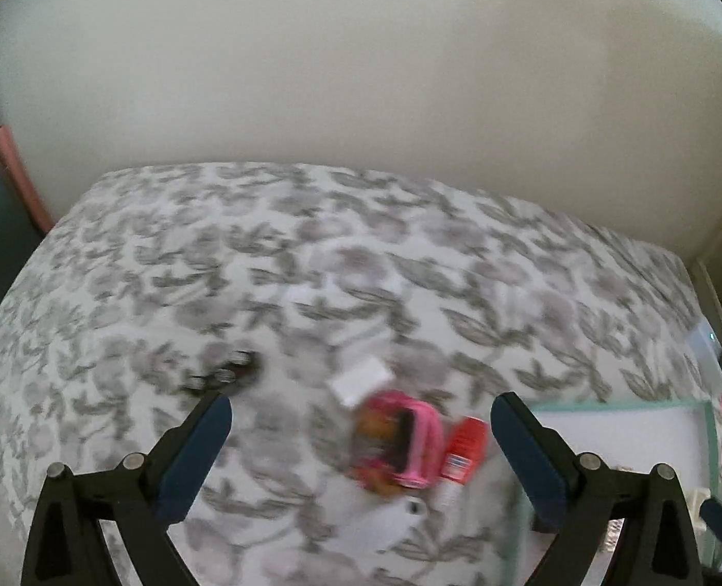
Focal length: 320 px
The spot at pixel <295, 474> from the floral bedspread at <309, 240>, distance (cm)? 25.1cm.
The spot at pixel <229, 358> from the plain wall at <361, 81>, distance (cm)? 39.7cm.
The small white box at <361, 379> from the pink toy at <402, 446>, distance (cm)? 5.7cm.
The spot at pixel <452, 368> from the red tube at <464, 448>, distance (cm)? 7.6cm.
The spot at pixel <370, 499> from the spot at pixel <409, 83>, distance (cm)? 47.8cm.
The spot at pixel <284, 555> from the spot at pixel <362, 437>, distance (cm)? 11.8cm.
